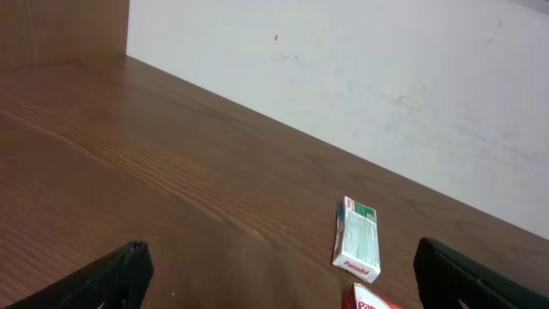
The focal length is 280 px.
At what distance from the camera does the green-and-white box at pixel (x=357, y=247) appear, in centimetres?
32.4 cm
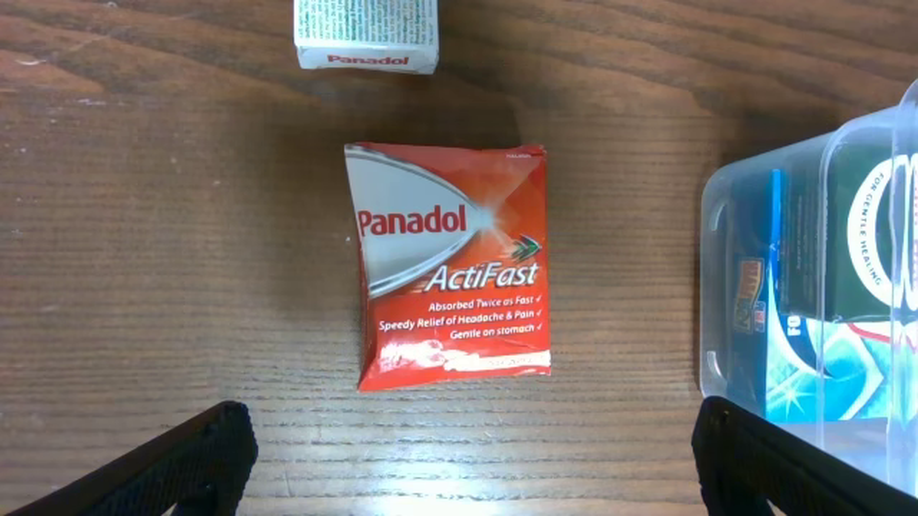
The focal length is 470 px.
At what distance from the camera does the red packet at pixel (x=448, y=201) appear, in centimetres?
15.5 cm
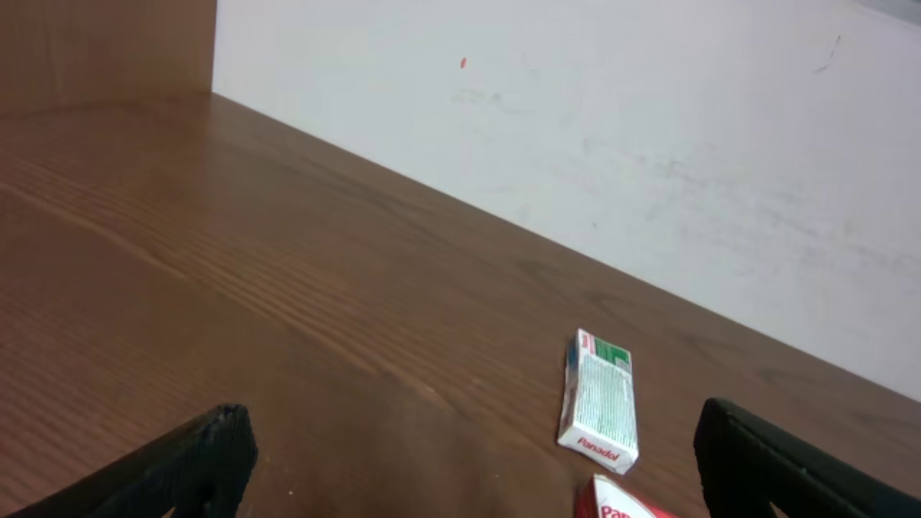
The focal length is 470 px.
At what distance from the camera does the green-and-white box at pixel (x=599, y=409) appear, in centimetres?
32.9 cm
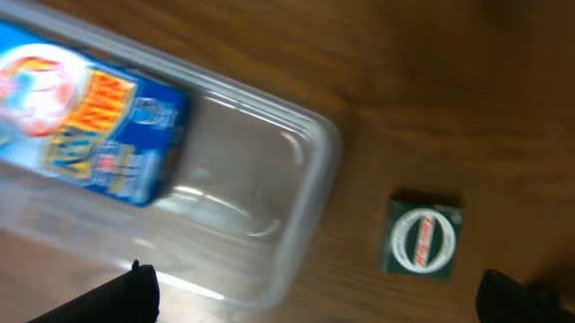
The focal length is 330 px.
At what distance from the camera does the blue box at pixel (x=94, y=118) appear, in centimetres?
25.9 cm
